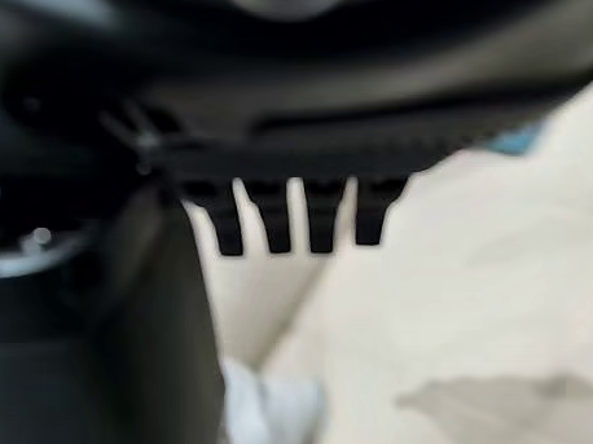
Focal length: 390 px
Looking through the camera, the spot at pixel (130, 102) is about 2.2 inches away.
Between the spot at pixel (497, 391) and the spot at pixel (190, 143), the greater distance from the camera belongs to the spot at pixel (497, 391).
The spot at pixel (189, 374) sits 3.1 inches from the camera.
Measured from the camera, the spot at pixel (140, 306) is 2.6 inches away.
